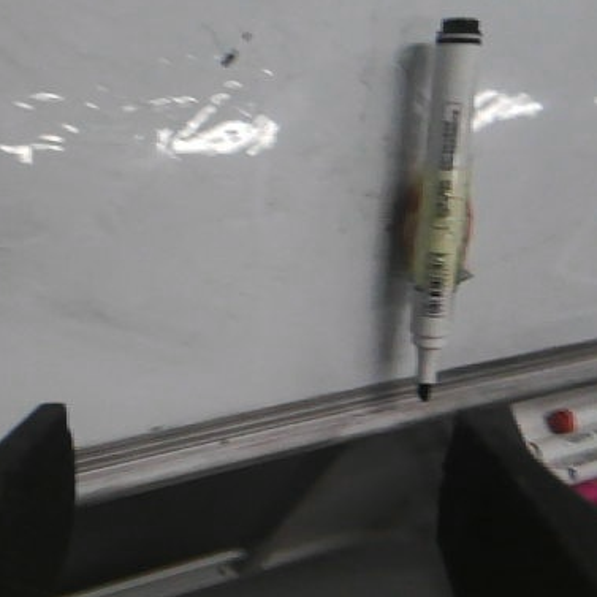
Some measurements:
Robot, how far up or down in your own frame do you need to shift to line up with the whiteboard seen at 79,165, in centimeters?
Answer: up 0.9 centimeters
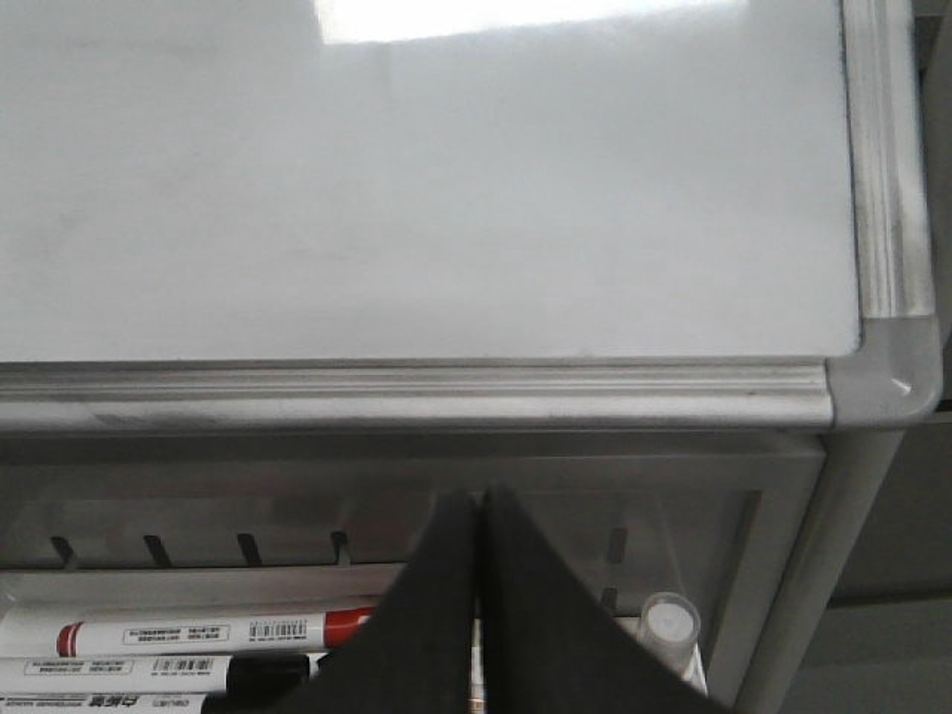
Robot, how far up or down in your own frame do you need to shift to line up with the marker seen at 308,631, in centimeters?
Answer: down 15.0 centimeters
